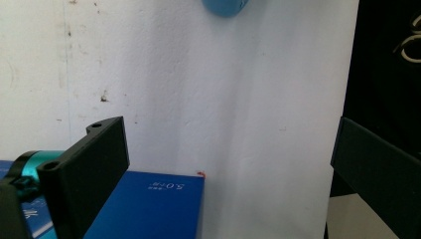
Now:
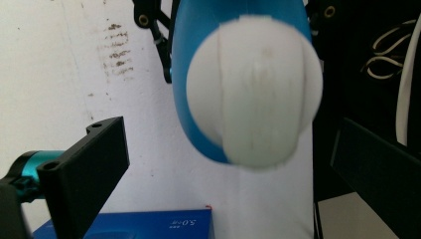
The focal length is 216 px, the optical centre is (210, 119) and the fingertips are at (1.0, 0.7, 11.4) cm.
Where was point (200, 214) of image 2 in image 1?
[190, 180]
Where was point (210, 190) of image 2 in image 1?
[207, 153]
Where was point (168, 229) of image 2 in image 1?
[147, 190]
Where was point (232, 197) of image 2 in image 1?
[232, 166]
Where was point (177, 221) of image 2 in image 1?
[159, 183]
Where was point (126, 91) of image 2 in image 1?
[121, 4]
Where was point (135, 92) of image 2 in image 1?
[133, 7]
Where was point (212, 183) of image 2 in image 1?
[211, 144]
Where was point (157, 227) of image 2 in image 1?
[133, 187]
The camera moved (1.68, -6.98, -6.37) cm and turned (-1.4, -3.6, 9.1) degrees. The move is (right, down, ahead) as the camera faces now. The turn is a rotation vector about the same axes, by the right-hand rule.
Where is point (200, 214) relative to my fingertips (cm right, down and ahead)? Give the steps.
In image 1: (190, 180)
Lens distortion: small
With the camera's turn undone = (190, 180) rotated by (1.4, 3.6, -9.1) degrees = (213, 176)
Shift in y = 176 − 214 = -38 px
Pixels from centre = 176 − 119 = 57 px
Depth = (focal length × move down − pixels from centre × move ahead) ÷ shift = (216 × (-6.98) − 57 × (-6.37)) ÷ (-38) = (-1507.68 − (-363.09)) ÷ (-38) = -1144.59 ÷ (-38) = 30.1 cm
Right of the camera = (x − centre x) × depth ÷ focal length = (200 − 210) × 30.1 ÷ 216 = -1.4 cm
Down from the camera = (y − centre y) × depth ÷ focal length = (214 − 119) × 30.1 ÷ 216 = 13.2 cm
From the fingertips = (right, down, depth) − fingertips = (-1.4, 13.2, 30.1) − (1.0, 0.7, 11.4) = (-2.4, 12.5, 18.7) cm
Between the fingers? no
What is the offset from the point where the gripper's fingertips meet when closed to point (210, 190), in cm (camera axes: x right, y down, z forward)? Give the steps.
In image 1: (207, 153)
Lens distortion: small
With the camera's turn undone = (207, 153) rotated by (1.4, 3.6, -9.1) degrees = (226, 147)
Shift in y = 147 − 190 = -43 px
Pixels from centre = 147 − 119 = 28 px
Depth = (focal length × move down − pixels from centre × move ahead) ÷ shift = (216 × (-6.98) − 28 × (-6.37)) ÷ (-43) = (-1507.68 − (-178.36)) ÷ (-43) = -1329.32 ÷ (-43) = 30.9 cm
Right of the camera = (x − centre x) × depth ÷ focal length = (210 − 210) × 30.9 ÷ 216 = 0.0 cm
Down from the camera = (y − centre y) × depth ÷ focal length = (190 − 119) × 30.9 ÷ 216 = 10.2 cm
From the fingertips = (right, down, depth) − fingertips = (0.0, 10.2, 30.9) − (1.0, 0.7, 11.4) = (-1.0, 9.5, 19.5) cm
Between the fingers? no
